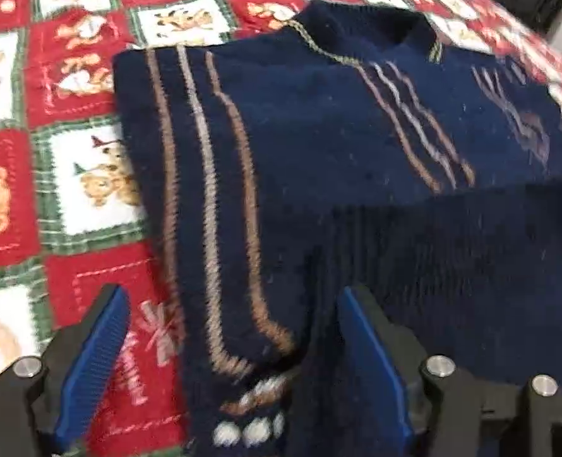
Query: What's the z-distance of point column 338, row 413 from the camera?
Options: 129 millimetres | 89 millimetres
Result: 129 millimetres
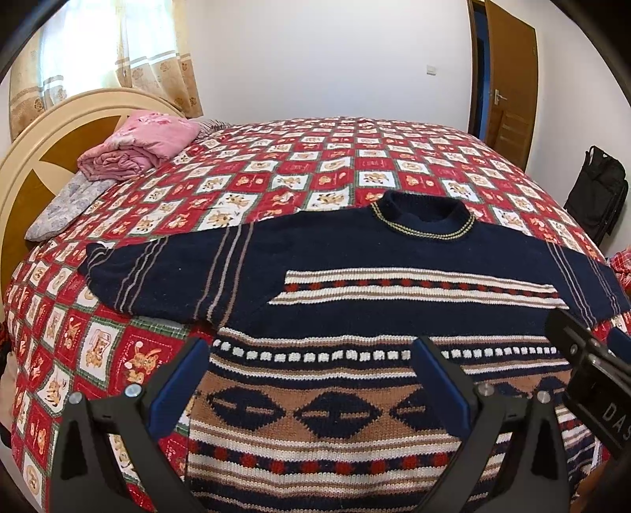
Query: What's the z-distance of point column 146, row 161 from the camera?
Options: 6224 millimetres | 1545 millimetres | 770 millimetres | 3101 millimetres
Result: 770 millimetres
